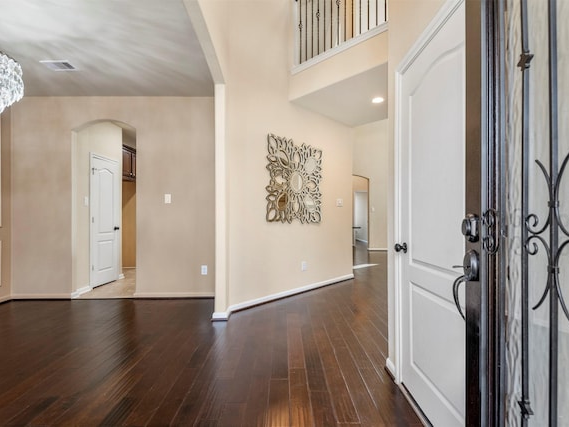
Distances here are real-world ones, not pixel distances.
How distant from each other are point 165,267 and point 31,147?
2300mm

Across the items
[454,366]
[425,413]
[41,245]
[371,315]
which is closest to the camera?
[454,366]

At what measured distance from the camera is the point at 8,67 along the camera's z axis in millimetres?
2426

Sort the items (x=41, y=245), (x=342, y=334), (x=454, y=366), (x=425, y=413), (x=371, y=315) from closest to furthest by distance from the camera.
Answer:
(x=454, y=366), (x=425, y=413), (x=342, y=334), (x=371, y=315), (x=41, y=245)

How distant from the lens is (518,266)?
767mm

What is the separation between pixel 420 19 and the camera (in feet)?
5.19

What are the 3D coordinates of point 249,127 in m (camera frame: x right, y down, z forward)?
(-0.40, -0.99, 3.45)

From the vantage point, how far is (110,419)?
1542 millimetres

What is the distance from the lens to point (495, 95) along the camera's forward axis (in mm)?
761

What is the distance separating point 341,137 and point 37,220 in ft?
14.3

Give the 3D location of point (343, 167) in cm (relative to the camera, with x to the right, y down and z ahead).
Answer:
(95, -74, 483)

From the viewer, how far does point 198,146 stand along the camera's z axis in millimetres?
3911

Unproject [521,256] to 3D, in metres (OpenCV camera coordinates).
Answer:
(0.59, 0.11, 0.74)

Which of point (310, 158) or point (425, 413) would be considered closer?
point (425, 413)

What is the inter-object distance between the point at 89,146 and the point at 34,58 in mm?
1483

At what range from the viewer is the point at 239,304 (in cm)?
332

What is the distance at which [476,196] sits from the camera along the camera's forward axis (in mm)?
817

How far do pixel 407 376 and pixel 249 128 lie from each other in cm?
281

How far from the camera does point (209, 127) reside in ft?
12.8

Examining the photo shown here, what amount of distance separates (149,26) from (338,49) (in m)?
1.94

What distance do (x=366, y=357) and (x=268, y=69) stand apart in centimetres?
326

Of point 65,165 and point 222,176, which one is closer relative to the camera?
point 222,176

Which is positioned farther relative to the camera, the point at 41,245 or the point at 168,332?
the point at 41,245
